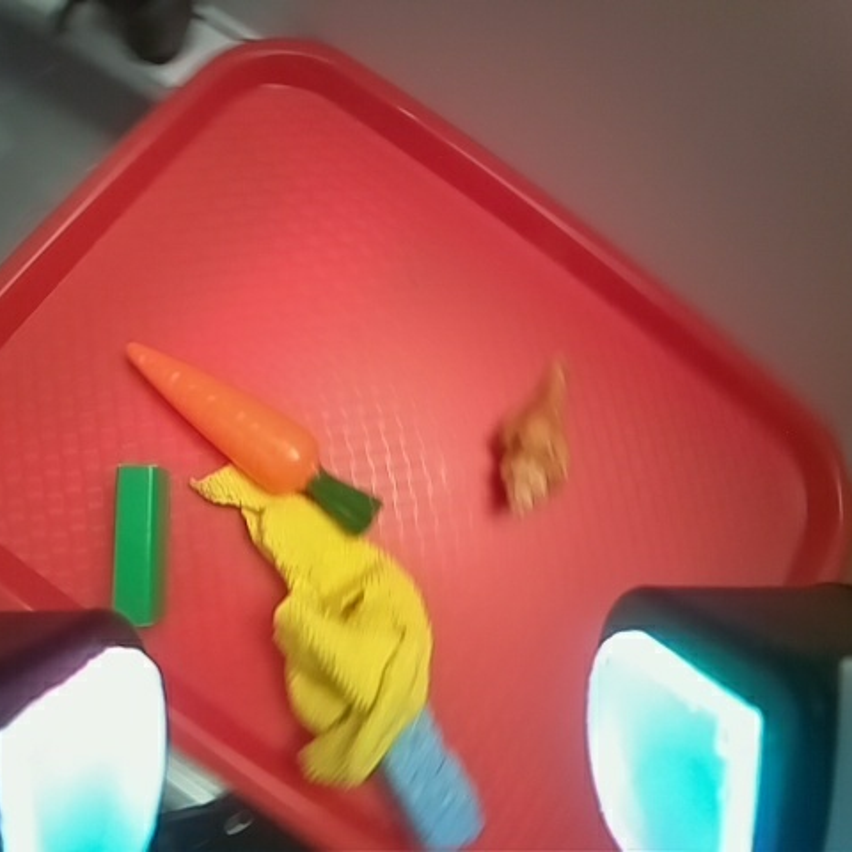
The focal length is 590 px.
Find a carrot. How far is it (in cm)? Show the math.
Position in the image: (229, 419)
Edges: (137, 370), (375, 512)
Apparent size = √((375 − 137)² + (512 − 370)²) = 277 px
Actual size ≈ 12.5 cm
Distance from the camera = focal length × actual size / apparent size = 590 × 12.5 / 277 = 26.6 cm
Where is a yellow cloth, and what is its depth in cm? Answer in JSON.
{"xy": [343, 636], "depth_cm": 23.8}
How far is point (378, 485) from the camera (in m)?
0.278
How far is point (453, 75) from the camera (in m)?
0.304
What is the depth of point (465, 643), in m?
0.271
